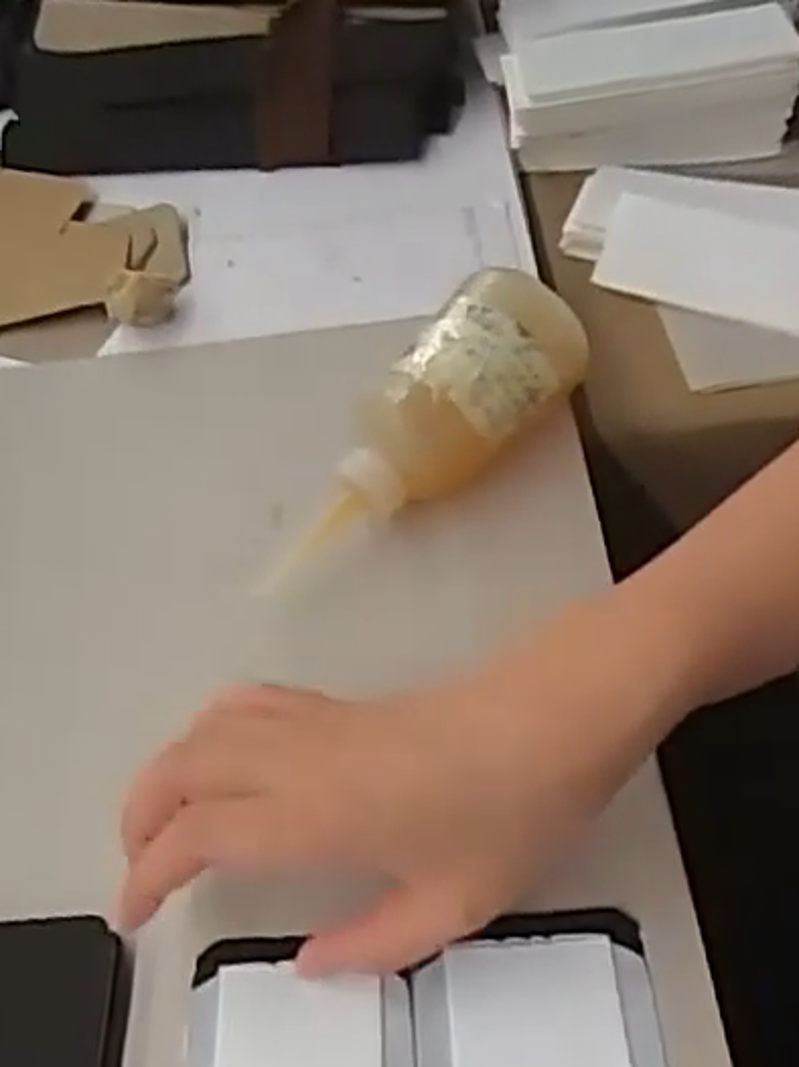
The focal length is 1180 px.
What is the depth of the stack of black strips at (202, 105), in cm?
73.1
